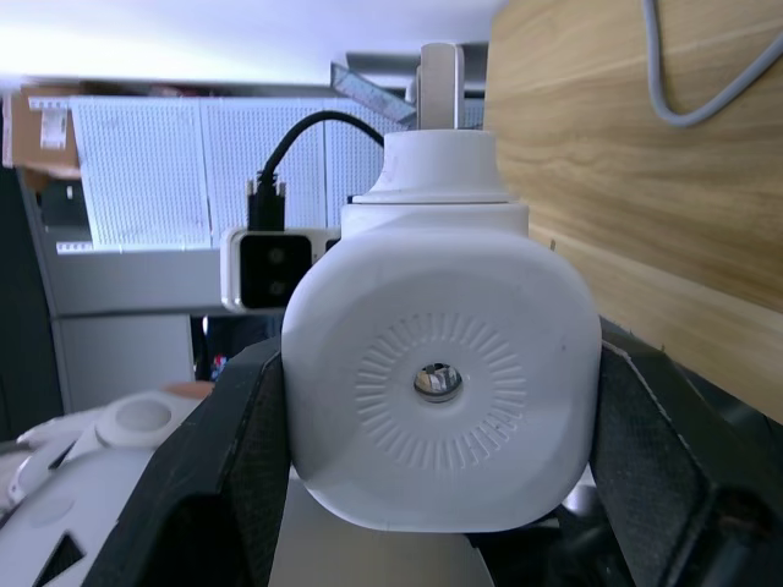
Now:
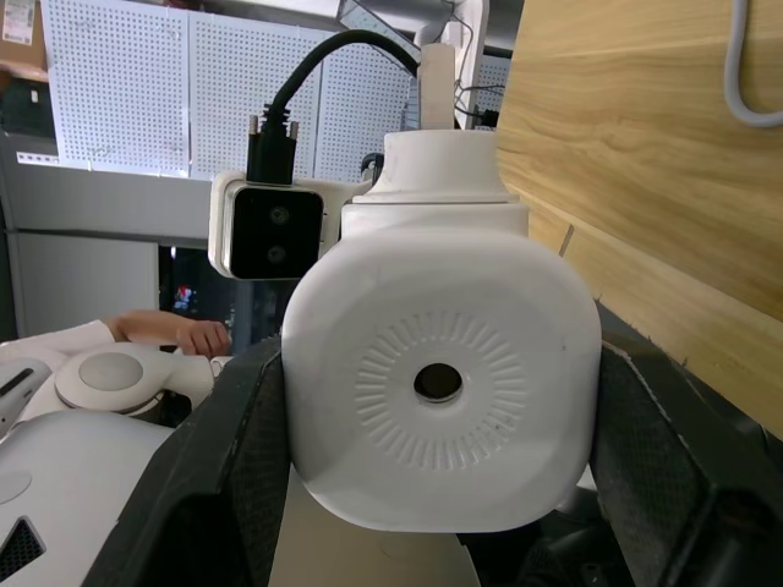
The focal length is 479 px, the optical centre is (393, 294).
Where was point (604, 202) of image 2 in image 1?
[576, 213]
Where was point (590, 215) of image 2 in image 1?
[566, 228]
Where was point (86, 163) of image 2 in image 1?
[117, 245]
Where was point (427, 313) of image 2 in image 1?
moved
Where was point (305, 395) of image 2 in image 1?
moved
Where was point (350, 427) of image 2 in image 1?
moved
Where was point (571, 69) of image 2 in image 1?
[533, 100]
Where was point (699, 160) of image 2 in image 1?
[644, 163]
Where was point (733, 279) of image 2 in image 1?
[688, 264]
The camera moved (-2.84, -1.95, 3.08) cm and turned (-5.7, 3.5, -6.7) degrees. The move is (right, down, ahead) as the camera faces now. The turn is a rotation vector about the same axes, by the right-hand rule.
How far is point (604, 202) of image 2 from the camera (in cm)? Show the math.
Same point in image 1: (576, 213)
Lens distortion: small
Without the rotation = (576, 213) rotated by (5.7, -3.5, 6.7) degrees = (557, 186)
Parallax in x = 557 - 604 = -47 px
Pixels from centre = 557 - 393 = 164 px
Depth = (focal length * move right - pixels from centre * move ahead) / parallax = (479 * (-2.84) - 164 * 3.08) / (-47) = (-1360.36 - 505.12) / (-47) = -1865.48 / (-47) = 39.7 cm
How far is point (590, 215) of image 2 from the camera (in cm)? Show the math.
Same point in image 1: (566, 228)
Lens distortion: small
Without the rotation = (566, 228) rotated by (5.7, -3.5, 6.7) degrees = (545, 200)
Parallax in x = 545 - 590 = -45 px
Pixels from centre = 545 - 393 = 152 px
Depth = (focal length * move right - pixels from centre * move ahead) / parallax = (479 * (-2.84) - 152 * 3.08) / (-45) = (-1360.36 - 468.16) / (-45) = -1828.52 / (-45) = 40.6 cm
